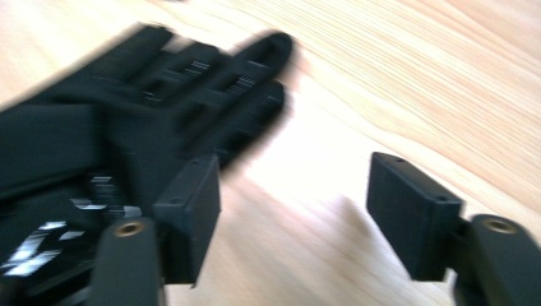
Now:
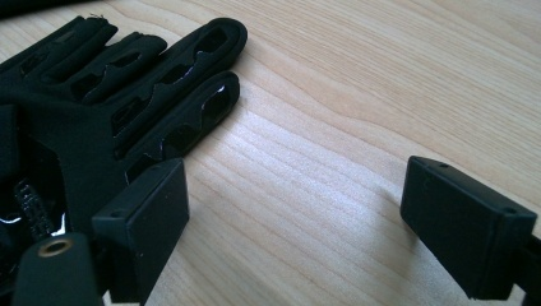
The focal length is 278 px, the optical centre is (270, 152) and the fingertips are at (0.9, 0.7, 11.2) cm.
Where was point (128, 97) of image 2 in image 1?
[188, 102]
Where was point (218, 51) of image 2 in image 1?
[268, 62]
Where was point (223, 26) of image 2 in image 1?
[272, 37]
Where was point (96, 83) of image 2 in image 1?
[160, 87]
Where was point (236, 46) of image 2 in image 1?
[283, 57]
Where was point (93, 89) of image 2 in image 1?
[158, 93]
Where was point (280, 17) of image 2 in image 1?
[325, 30]
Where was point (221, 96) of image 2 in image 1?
[269, 104]
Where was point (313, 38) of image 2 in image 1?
[357, 53]
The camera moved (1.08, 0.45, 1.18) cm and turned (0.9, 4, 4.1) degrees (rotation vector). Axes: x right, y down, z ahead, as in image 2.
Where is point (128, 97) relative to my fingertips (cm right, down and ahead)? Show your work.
Same point in image 1: (188, 102)
Lens distortion: small
Without the rotation = (188, 102) rotated by (-0.9, -4, -4.1) degrees = (163, 112)
Parallax in x = 163 − 128 = 35 px
Pixels from centre = 163 − 270 = -107 px
Depth = (focal length × move right − pixels from centre × move ahead) / parallax = (278 × 1.08 − (-107) × 1.18) / 35 = (300.24 − (-126.26)) / 35 = 426.5 / 35 = 12.2 cm
Right of the camera = (x − centre x) × depth / focal length = (128 − 270) × 12.2 / 278 = -6.2 cm
Down from the camera = (y − centre y) × depth / focal length = (97 − 152) × 12.2 / 278 = -2.4 cm
Offset = (right, down, depth) − fingertips = (-6.2, -2.4, 12.2) − (0.9, 0.7, 11.2) = (-7.1, -3.1, 1.0) cm
Between the fingers? no
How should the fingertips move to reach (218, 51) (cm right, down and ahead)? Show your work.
Same point in image 1: (268, 62)
Lens distortion: small
Without the rotation = (268, 62) rotated by (-0.9, -4, -4.1) degrees = (242, 68)
Parallax in x = 242 − 218 = 24 px
Pixels from centre = 242 − 270 = -28 px
Depth = (focal length × move right − pixels from centre × move ahead) / parallax = (278 × 1.08 − (-28) × 1.18) / 24 = (300.24 − (-33.04)) / 24 = 333.28 / 24 = 13.9 cm
Right of the camera = (x − centre x) × depth / focal length = (218 − 270) × 13.9 / 278 = -2.6 cm
Down from the camera = (y − centre y) × depth / focal length = (51 − 152) × 13.9 / 278 = -5.1 cm
Offset = (right, down, depth) − fingertips = (-2.6, -5.1, 13.9) − (0.9, 0.7, 11.2) = (-3.5, -5.8, 2.7) cm
Between the fingers? no
